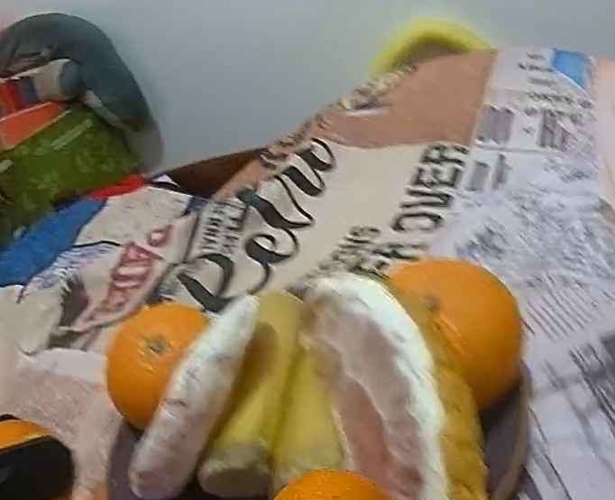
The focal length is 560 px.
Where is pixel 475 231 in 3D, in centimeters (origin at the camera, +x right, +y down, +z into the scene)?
(11.6, -1.6, 37.9)

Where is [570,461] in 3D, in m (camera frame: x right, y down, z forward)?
(0.102, 0.077, 0.186)

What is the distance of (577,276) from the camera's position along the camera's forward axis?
29.2 centimetres

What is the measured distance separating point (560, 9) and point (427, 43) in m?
0.353

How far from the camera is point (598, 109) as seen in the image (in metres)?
0.496

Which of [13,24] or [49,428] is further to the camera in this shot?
[13,24]

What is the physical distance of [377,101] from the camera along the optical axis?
59.3cm

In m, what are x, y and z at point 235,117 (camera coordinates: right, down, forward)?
(-0.214, -0.407, 1.659)

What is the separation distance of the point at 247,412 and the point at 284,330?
0.052 m

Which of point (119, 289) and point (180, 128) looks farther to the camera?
point (180, 128)

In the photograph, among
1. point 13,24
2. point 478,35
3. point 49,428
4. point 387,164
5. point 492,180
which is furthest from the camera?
point 13,24

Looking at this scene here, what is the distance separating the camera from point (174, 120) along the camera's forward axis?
1719mm

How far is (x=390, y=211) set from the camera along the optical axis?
1.505 ft

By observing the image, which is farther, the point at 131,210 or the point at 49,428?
the point at 131,210

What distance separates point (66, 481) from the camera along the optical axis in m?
0.140

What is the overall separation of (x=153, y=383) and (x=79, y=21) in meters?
1.609

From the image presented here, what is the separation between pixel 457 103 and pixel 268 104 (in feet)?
3.698

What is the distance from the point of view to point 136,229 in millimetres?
984

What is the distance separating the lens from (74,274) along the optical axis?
1.441ft

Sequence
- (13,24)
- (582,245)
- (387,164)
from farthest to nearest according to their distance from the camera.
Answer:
(13,24) → (387,164) → (582,245)

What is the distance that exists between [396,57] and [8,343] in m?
1.232

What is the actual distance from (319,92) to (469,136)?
3.600ft

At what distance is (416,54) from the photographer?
138.2 cm
